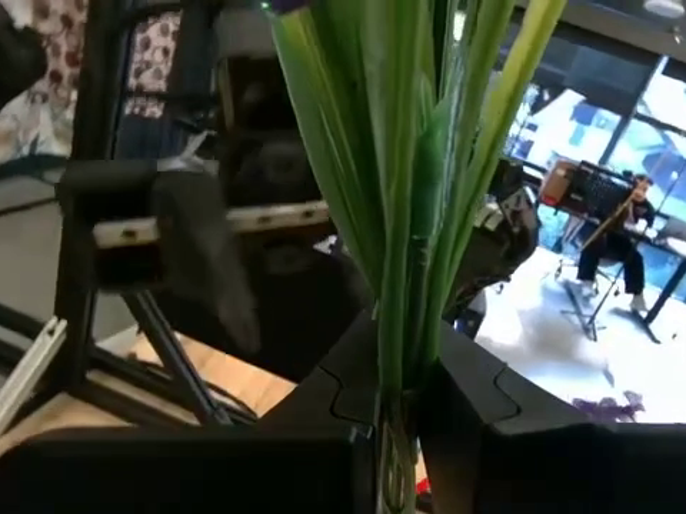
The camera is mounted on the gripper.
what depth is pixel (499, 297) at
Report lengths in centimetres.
About 348.4 centimetres from the camera.

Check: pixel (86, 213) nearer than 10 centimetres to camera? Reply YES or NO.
NO

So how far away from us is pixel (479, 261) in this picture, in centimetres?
It's about 47.0 centimetres away.

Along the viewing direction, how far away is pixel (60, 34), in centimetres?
Around 256.2 centimetres.

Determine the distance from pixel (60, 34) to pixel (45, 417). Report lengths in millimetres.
About 2731 millimetres apart.

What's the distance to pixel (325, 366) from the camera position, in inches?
3.0 inches from the camera.

